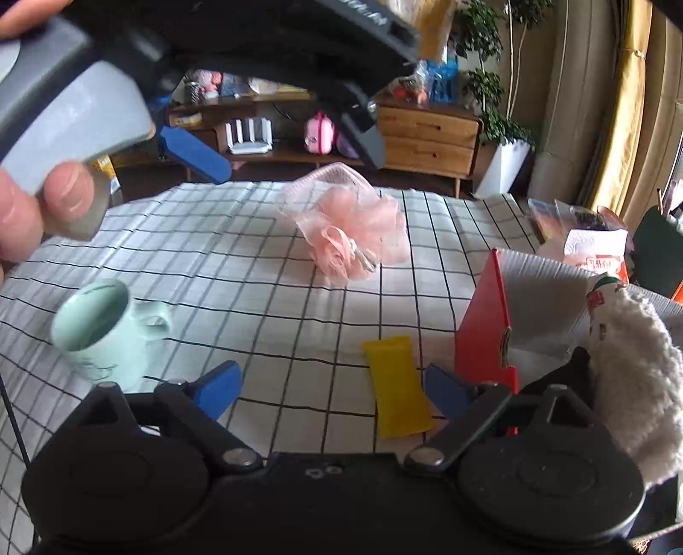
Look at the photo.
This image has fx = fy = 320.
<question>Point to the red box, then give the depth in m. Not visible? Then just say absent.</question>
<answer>491,325, 0.196 m</answer>
